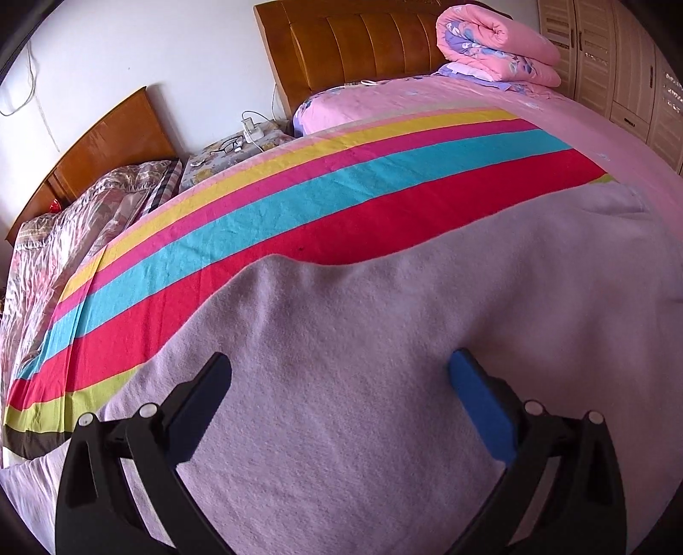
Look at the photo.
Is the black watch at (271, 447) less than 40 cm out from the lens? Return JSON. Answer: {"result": null}
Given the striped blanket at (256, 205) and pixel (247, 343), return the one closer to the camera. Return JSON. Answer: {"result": "pixel (247, 343)"}
